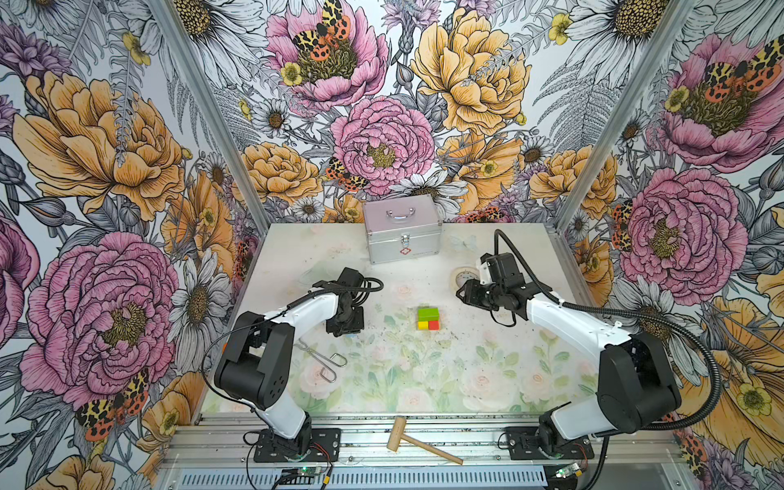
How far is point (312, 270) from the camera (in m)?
1.091
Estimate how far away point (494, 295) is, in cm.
74.8
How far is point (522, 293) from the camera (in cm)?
63.9
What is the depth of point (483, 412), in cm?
82.0
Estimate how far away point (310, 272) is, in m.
1.087
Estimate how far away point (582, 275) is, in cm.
115.0
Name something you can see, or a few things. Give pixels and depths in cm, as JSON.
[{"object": "wooden mallet", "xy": [396, 435], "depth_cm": 75.0}]
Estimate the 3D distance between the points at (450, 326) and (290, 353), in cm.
57.4
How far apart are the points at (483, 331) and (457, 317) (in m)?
0.087
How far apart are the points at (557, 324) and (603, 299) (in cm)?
60.9
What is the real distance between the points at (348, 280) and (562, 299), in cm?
47.2
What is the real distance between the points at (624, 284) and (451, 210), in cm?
61.8
